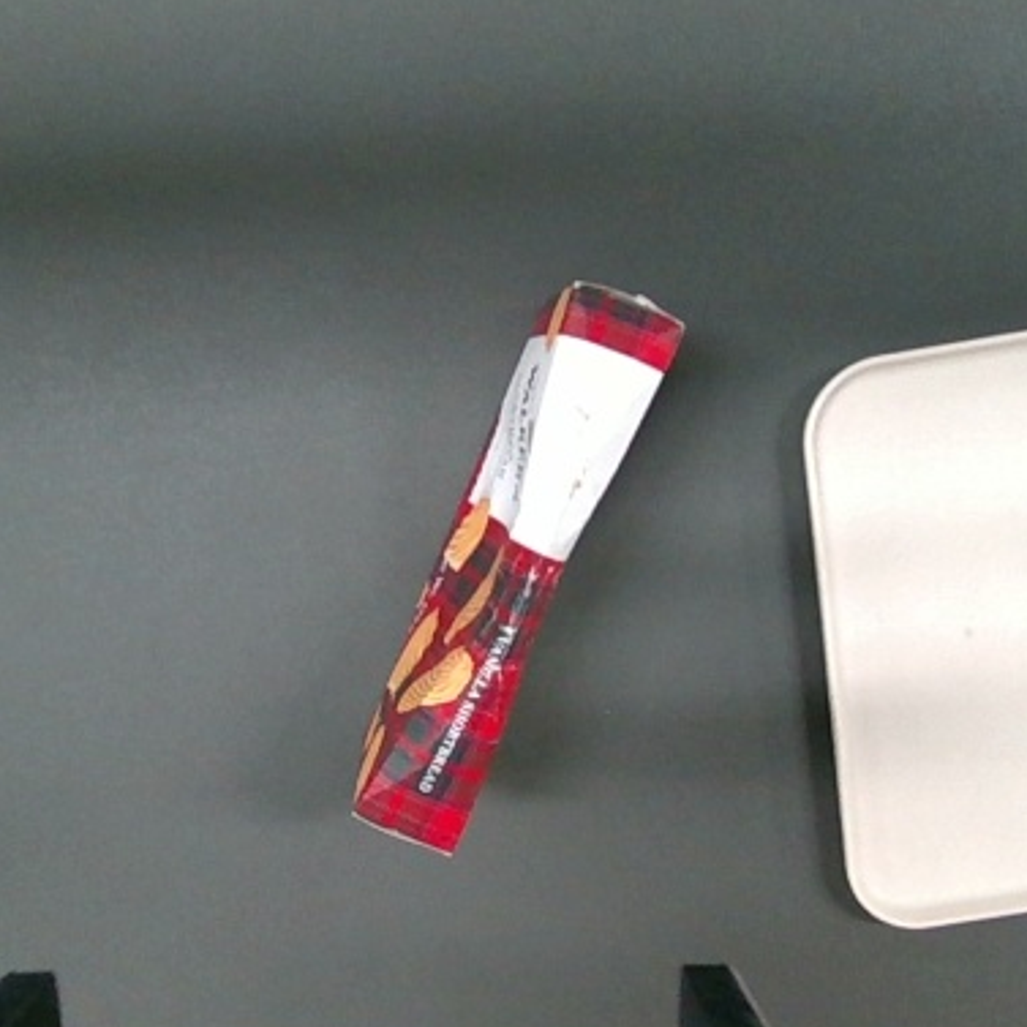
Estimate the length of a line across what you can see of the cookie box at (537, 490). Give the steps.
Physical size ≈ 21.1 cm
Edges: (385, 833), (625, 293)
Size in the image = sqrt((625 - 385)^2 + (833 - 293)^2) = 591 px
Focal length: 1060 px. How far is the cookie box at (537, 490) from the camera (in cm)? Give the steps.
Depth = focal length * physical size / size in the image = 1060 * 21.1 / 591 = 37.8 cm
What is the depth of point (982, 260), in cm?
44.6
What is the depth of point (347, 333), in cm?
45.7
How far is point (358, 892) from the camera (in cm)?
50.9
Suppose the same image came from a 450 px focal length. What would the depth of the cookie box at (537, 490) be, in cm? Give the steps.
Depth = focal length * physical size / size in the image = 450 * 21.1 / 591 = 16.1 cm
